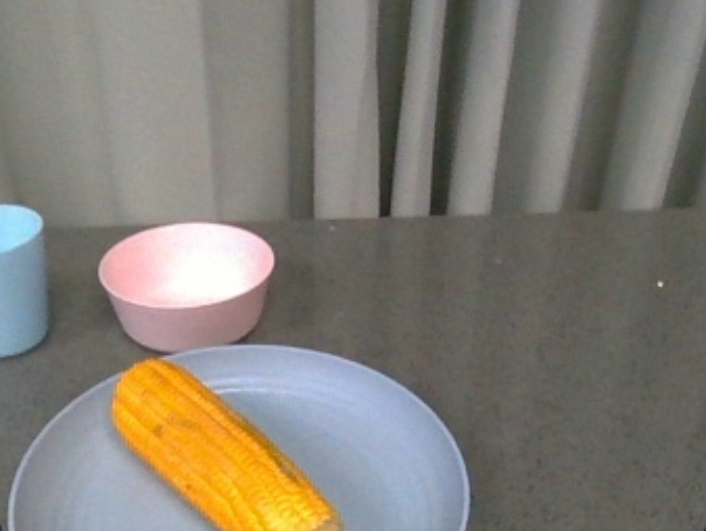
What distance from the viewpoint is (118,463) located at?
17.28 inches

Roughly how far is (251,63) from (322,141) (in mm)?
85

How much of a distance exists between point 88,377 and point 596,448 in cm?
31.6

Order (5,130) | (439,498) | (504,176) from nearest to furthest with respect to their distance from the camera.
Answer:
(439,498) < (5,130) < (504,176)

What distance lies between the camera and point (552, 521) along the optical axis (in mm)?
423

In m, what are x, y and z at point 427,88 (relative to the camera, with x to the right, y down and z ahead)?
(0.058, -0.140, 0.696)

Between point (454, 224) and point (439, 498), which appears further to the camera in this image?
point (454, 224)

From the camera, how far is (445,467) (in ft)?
1.393

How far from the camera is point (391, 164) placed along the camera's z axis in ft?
2.453

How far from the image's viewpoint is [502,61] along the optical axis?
68.7 centimetres

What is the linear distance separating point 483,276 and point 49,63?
39.4 cm

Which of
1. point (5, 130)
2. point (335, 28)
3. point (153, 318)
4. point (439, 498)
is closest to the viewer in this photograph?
point (439, 498)

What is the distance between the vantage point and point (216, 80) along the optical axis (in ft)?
2.239

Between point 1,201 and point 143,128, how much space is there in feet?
0.501

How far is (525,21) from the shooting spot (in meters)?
0.696

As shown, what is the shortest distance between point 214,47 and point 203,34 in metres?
0.014

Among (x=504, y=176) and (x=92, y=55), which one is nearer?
(x=92, y=55)

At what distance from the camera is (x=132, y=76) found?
2.195 ft

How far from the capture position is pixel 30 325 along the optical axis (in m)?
0.546

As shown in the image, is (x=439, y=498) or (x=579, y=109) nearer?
(x=439, y=498)

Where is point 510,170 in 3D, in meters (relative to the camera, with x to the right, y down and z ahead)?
(0.140, -0.083, 0.773)

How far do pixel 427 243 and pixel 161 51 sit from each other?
0.268 metres

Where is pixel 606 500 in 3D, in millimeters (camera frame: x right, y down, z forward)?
(134, 125, 440)
